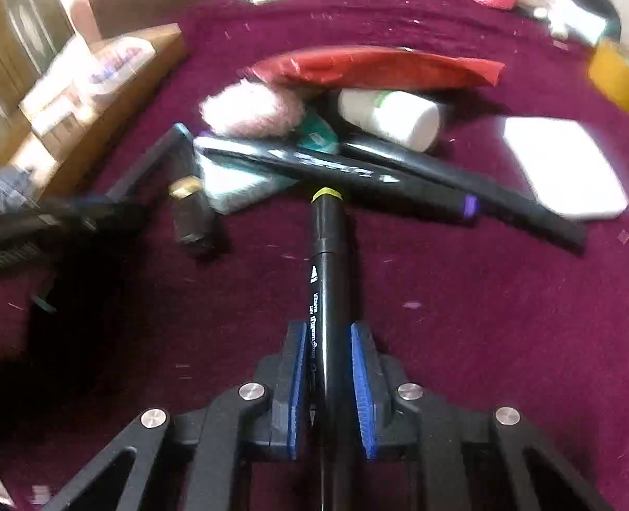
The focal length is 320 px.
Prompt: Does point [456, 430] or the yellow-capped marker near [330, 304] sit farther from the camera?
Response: the yellow-capped marker near [330, 304]

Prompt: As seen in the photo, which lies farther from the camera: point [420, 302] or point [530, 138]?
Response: point [530, 138]

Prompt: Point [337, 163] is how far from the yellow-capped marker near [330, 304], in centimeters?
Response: 7.2 centimetres

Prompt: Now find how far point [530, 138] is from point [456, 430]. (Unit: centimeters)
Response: 18.5 centimetres

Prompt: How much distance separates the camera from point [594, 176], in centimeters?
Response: 13.8 centimetres

